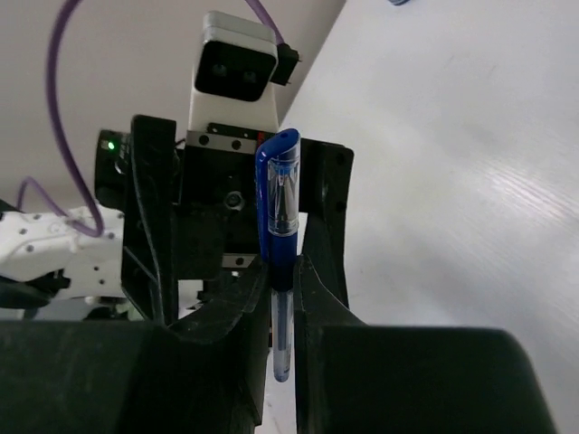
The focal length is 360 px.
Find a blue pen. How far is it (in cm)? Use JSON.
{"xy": [278, 154], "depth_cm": 10.9}
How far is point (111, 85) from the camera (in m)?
0.638
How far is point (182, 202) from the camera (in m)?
0.216
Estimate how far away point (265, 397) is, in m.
0.086
